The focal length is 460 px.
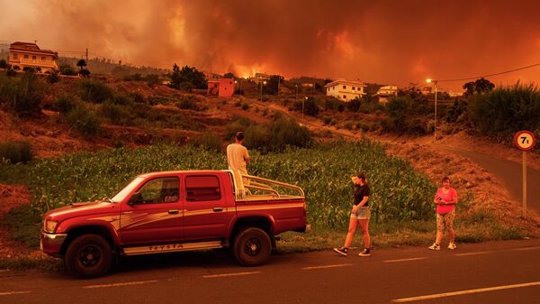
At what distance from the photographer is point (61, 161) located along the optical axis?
24.9 m

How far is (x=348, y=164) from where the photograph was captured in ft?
90.6

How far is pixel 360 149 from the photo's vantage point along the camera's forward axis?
37375 mm

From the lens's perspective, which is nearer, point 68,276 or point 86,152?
point 68,276

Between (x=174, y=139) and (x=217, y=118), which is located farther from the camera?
(x=217, y=118)

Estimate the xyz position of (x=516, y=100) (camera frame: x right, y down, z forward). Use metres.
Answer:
(18.32, -3.82, 34.25)

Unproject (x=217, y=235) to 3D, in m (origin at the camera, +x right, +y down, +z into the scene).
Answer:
(-1.05, 1.67, 9.17)

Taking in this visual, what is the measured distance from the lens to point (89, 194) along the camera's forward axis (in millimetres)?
16469

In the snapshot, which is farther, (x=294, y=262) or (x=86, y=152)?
(x=86, y=152)

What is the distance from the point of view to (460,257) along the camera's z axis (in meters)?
10.7

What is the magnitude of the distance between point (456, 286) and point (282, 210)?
3625 millimetres

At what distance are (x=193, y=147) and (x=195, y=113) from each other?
111 ft

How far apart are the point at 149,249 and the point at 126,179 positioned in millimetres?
12561

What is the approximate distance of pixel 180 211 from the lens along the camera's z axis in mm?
8883

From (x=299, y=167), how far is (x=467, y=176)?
29.0 feet

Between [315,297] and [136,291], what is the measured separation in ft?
9.35

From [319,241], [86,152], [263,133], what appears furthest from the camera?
[263,133]

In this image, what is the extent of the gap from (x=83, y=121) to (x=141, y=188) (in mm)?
30718

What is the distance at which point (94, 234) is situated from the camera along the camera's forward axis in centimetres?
846

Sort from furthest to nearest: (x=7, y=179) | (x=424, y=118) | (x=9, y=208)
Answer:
(x=424, y=118) > (x=7, y=179) > (x=9, y=208)

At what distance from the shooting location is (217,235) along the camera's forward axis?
361 inches

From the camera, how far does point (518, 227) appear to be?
15.2 metres

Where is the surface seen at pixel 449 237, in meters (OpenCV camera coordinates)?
(4.80, 2.28, 12.30)
